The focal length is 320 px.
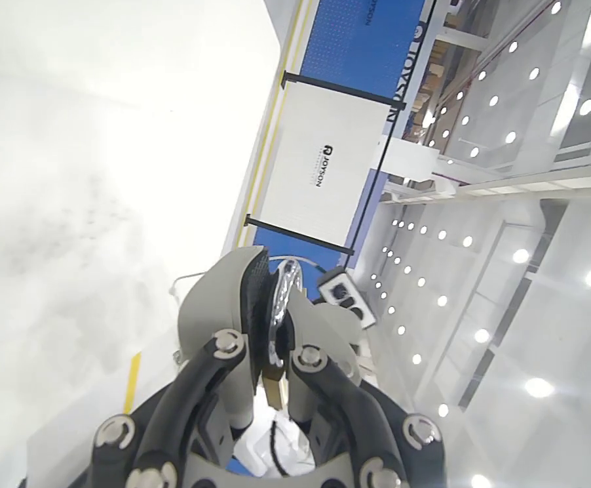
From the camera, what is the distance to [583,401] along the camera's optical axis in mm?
4712

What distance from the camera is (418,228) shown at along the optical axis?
9459 mm

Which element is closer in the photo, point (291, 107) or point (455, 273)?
point (291, 107)

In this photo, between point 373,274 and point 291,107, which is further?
point 373,274

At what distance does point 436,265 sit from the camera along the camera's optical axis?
8.55m

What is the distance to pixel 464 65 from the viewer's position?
8.83 metres

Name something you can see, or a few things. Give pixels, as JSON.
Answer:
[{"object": "padlock", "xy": [274, 390]}]

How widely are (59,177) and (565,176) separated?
23.954 ft

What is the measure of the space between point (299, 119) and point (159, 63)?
2948 mm

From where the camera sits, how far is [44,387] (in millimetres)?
294

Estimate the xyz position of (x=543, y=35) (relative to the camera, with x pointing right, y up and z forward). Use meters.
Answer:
(5.231, 4.410, 6.829)

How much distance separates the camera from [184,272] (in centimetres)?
57.0

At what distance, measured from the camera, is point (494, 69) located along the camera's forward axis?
26.884 feet

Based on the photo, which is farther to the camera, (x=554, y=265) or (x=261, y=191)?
(x=554, y=265)

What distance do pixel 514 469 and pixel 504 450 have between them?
1.165 ft

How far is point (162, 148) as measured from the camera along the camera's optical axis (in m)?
0.37

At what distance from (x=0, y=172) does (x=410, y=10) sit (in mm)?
3433

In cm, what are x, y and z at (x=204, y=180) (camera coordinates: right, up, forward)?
(-14.9, 10.5, 51.8)
